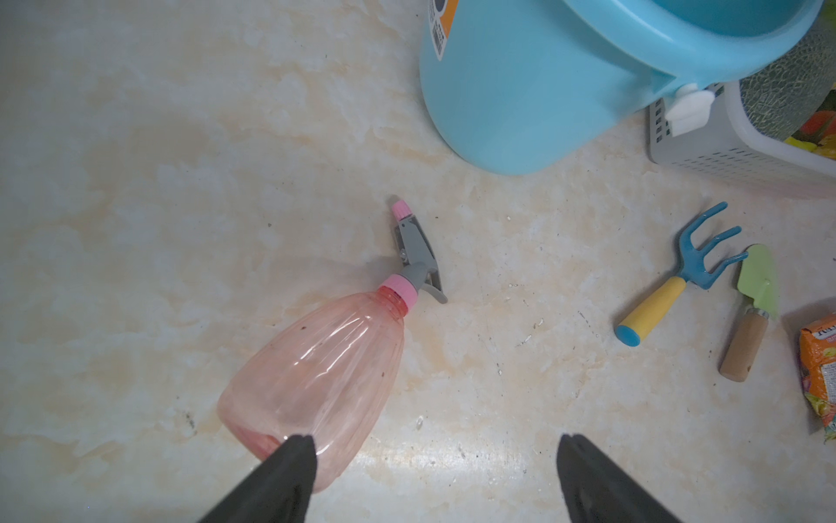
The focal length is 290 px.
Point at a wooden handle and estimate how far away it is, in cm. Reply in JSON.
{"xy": [745, 347], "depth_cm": 33.4}
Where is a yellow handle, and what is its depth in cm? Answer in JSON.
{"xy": [669, 292], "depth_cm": 31.6}
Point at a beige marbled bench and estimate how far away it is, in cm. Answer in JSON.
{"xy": [136, 181], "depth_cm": 21.4}
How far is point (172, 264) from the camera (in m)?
0.21
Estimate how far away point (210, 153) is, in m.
0.23
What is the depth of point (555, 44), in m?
0.14
